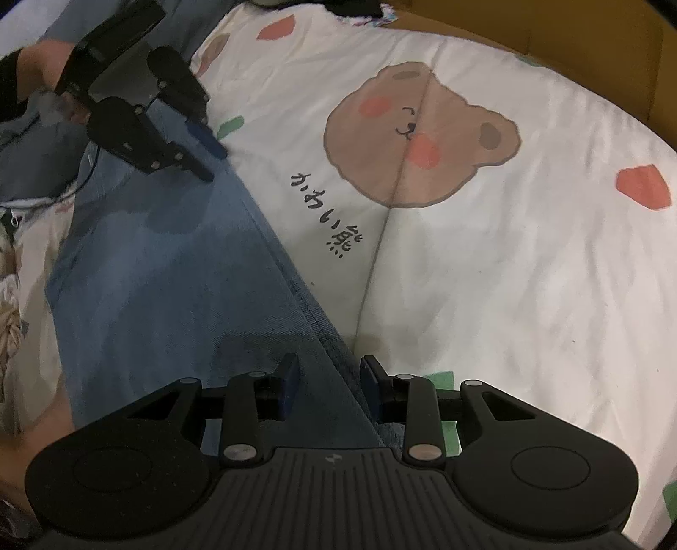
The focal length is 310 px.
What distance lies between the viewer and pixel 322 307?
204 mm

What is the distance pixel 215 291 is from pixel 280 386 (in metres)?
0.154

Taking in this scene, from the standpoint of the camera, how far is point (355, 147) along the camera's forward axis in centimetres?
25.8

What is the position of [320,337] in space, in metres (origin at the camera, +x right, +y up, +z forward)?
(-0.008, -0.030, 0.189)

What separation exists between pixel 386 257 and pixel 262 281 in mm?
88

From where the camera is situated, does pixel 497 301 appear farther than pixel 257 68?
No

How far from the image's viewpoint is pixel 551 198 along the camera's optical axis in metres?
0.184

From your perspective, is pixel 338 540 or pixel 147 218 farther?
pixel 147 218

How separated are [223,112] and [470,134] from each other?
0.324 m

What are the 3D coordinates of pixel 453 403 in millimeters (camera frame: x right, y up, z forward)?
(37, -35, 86)

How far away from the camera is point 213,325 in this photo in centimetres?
21.5

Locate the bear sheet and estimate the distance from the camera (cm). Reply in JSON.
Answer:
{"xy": [508, 262], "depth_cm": 17.7}

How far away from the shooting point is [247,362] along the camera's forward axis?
7.63 inches

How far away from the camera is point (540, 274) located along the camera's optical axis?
6.57 inches

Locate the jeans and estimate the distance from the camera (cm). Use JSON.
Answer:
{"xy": [178, 271], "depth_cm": 25.1}

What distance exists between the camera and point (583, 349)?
0.139 metres

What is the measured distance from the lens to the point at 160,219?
29.4 cm

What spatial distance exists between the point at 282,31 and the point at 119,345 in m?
0.529

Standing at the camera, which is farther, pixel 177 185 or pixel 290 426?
pixel 177 185
